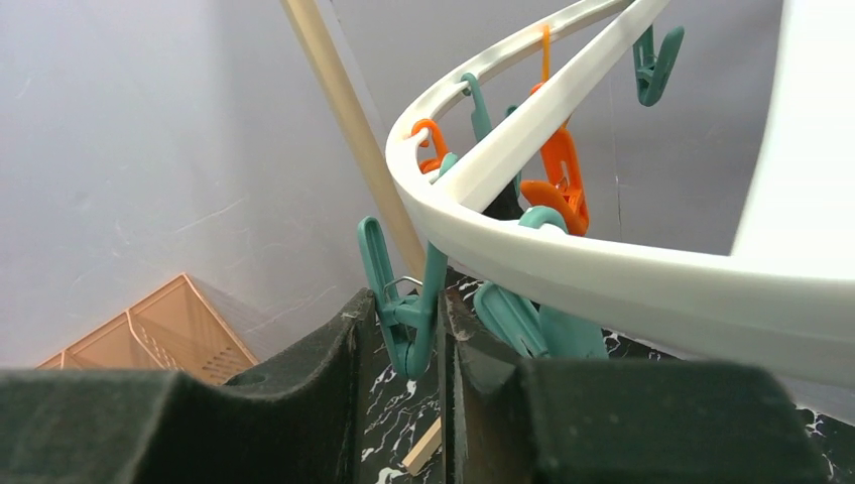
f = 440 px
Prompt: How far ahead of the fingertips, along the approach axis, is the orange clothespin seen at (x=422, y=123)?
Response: about 74 mm

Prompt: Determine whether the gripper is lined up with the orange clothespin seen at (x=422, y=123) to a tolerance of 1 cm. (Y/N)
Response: N

